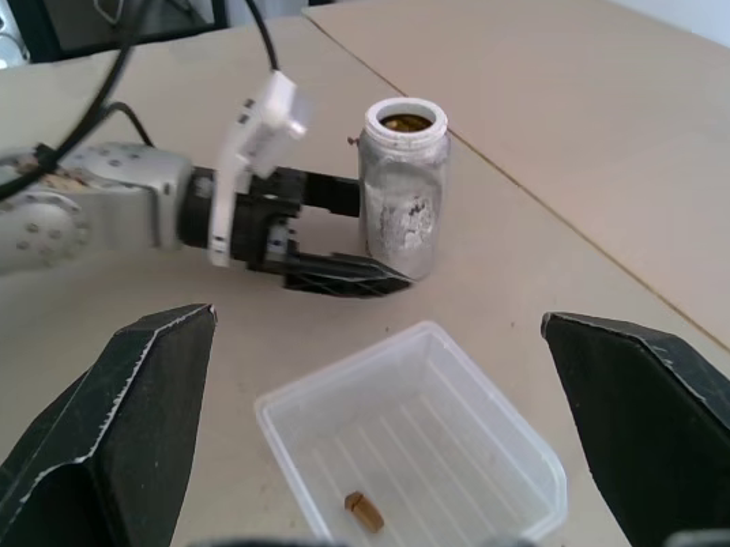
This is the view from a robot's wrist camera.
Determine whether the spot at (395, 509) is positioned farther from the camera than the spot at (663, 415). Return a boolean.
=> true
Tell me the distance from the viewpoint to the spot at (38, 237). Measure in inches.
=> roughly 10.4 inches
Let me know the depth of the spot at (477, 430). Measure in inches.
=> roughly 10.9 inches
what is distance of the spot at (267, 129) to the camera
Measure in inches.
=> roughly 10.4 inches
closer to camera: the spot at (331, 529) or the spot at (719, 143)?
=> the spot at (331, 529)
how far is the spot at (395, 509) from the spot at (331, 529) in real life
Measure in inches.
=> roughly 1.2 inches
